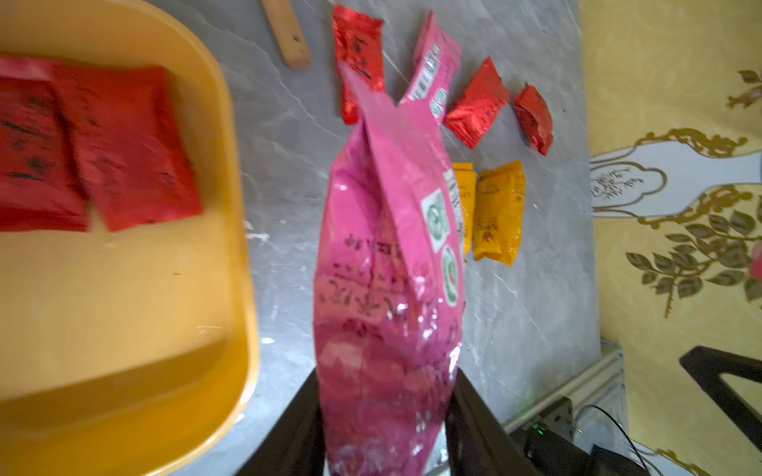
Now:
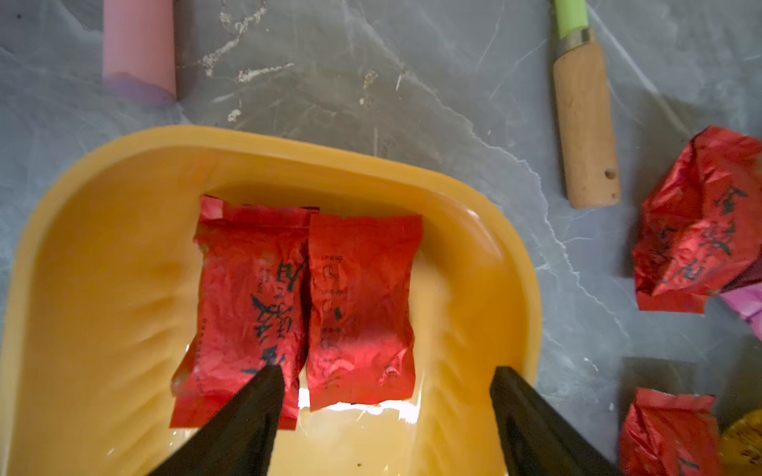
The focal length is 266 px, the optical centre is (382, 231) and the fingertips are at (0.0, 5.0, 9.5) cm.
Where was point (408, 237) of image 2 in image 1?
[152, 77]
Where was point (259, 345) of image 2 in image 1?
[20, 156]
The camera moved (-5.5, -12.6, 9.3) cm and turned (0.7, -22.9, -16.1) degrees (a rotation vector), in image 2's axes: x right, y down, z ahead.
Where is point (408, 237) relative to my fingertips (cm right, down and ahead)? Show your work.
Same point in image 1: (152, 77)
Lens distortion: small, but non-square pixels can throw off triangulation
Estimated depth ≈ 13.0 cm
Right of the camera = (x - centre x) × depth / focal length = (408 - 382) × 13.0 / 266 = 1.3 cm
Down from the camera = (y - centre y) × depth / focal length = (237 - 231) × 13.0 / 266 = 0.3 cm
Offset = (right, down, depth) - fingertips = (1.3, 0.3, 13.0) - (0.0, 5.0, 9.5) = (1.3, -4.7, 3.5) cm
If I closed now, would that point be between the fingertips? no
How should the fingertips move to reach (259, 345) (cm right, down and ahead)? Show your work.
Same point in image 1: (20, 156)
Lens distortion: small
With the camera's turn undone = (20, 156) rotated by (-0.7, 22.9, 16.1) degrees = (244, 126)
Disparity in y = 126 - 345 = -219 px
Pixels from centre = 126 - 231 = -105 px
Depth = (focal length × move down - pixels from centre × move ahead) / disparity = (266 × (-12.6) - (-105) × 9.3) / (-219) = (-3351.6 - (-976.5)) / (-219) = -2375.1 / (-219) = 10.8 cm
Right of the camera ≈ -5.0 cm
Down from the camera ≈ 4.4 cm
Offset = (right, down, depth) - fingertips = (-5.0, 4.4, 10.8) - (0.0, 5.0, 9.5) = (-5.0, -0.6, 1.3) cm
If I closed now, would that point be between the fingertips? no
